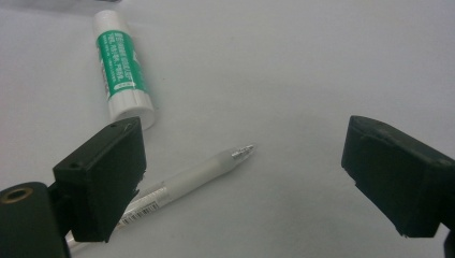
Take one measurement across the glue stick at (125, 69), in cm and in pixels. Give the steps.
True size ≈ 2.3 cm
Endpoints: (102, 74), (139, 67)
Size in the image = sqrt((139 - 102)^2 + (74 - 67)^2) = 38 px
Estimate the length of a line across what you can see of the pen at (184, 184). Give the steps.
True size ≈ 1.2 cm
Endpoints: (178, 173), (188, 192)
Size in the image = sqrt((188 - 178)^2 + (192 - 173)^2) = 21 px
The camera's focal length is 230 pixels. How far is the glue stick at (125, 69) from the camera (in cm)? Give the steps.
Distance = focal length * true size / size in the image = 230 * 2.3 / 38 = 13.9 cm
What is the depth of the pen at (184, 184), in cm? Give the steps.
Distance = focal length * true size / size in the image = 230 * 1.2 / 21 = 13.1 cm
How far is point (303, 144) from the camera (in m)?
0.141
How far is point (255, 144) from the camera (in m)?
0.142
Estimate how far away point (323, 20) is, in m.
0.194
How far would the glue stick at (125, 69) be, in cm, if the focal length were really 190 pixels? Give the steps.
Distance = focal length * true size / size in the image = 190 * 2.3 / 38 = 11.5 cm
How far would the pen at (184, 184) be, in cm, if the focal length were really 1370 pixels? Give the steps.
Distance = focal length * true size / size in the image = 1370 * 1.2 / 21 = 78.3 cm
